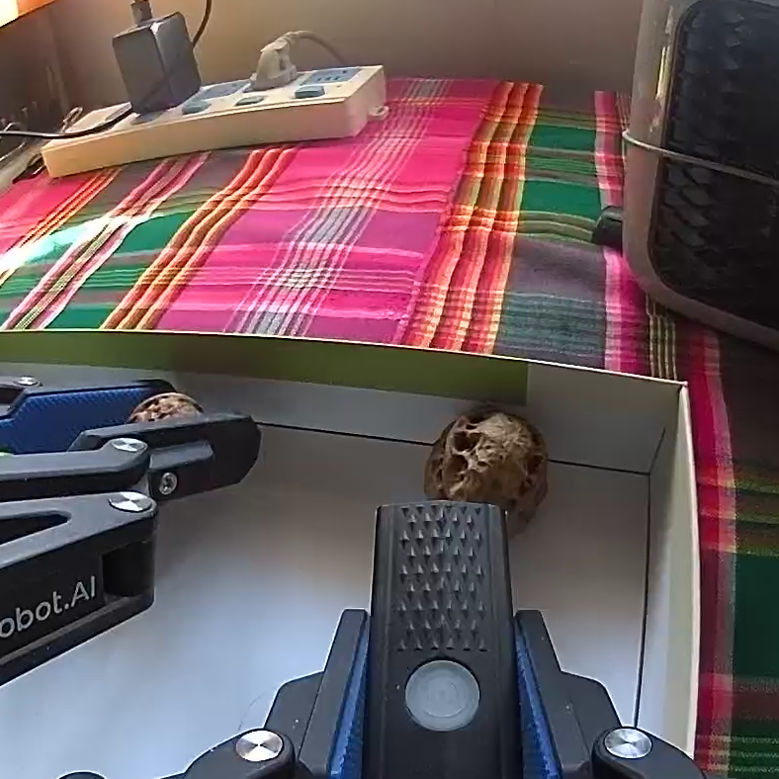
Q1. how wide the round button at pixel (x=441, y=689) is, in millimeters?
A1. ~13 mm

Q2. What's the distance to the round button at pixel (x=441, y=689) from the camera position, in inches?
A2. ~4.0 in

